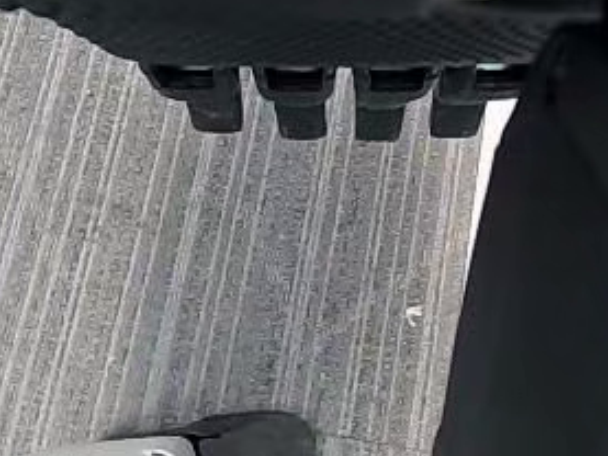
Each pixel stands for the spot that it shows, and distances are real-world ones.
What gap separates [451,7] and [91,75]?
63.1cm

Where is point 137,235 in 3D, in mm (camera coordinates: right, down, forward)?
(-153, 7, 613)

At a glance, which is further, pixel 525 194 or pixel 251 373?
pixel 251 373

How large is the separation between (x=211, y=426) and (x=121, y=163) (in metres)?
0.257

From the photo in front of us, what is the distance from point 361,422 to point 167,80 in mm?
541

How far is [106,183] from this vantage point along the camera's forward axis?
2.035 feet

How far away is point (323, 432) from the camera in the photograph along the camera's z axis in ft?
1.948

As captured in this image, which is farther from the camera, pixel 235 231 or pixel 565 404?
pixel 235 231

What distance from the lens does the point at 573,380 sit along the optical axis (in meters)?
0.048

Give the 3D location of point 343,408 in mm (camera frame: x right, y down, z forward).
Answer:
(37, 167, 600)

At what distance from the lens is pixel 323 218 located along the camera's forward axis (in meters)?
0.637

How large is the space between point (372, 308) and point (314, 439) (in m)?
0.132

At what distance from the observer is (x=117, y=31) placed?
7.2 centimetres

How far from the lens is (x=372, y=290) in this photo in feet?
2.055

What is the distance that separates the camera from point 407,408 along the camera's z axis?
60.7 cm

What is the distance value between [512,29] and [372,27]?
0.046 ft

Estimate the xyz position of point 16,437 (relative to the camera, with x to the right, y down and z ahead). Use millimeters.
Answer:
(-244, 178, 565)

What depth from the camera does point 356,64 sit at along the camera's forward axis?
0.261 ft

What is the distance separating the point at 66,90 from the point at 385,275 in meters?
0.351

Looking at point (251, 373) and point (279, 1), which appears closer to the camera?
point (279, 1)

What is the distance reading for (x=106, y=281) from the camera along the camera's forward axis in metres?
0.601
